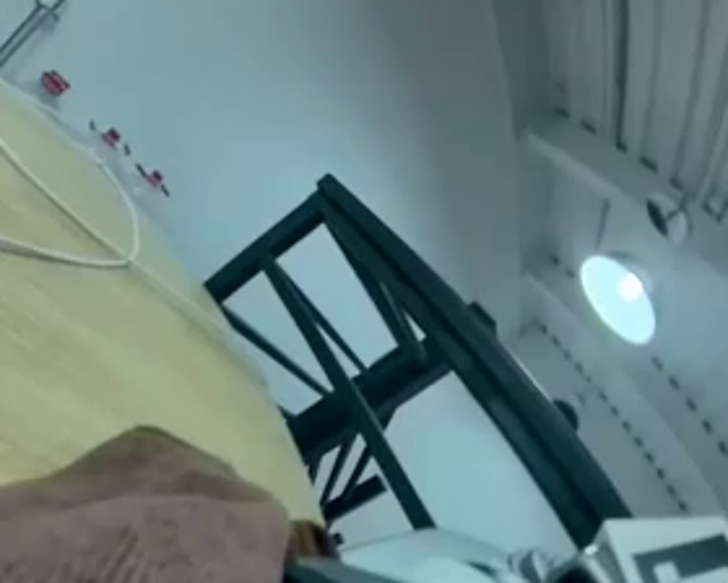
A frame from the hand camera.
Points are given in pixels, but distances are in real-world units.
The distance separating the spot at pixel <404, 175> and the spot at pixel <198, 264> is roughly 4.5 ft.
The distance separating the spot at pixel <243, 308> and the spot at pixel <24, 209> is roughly 7.3 ft.
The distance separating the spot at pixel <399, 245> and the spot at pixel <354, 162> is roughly 5.6 ft.
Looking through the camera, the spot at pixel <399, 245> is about 2.3 ft away.
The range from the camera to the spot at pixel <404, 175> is 8.3 ft.
